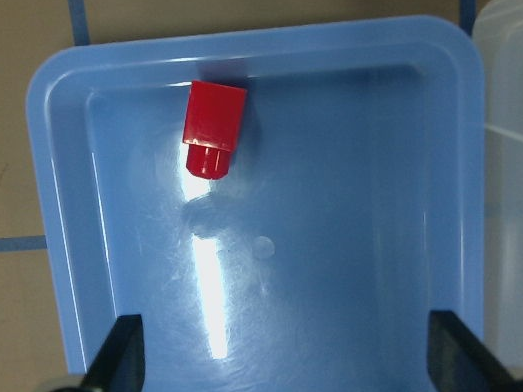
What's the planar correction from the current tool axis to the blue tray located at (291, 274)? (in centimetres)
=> 1.7 centimetres to the right; 4.1 centimetres down.
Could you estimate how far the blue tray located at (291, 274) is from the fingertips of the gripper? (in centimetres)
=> 15.9 centimetres.
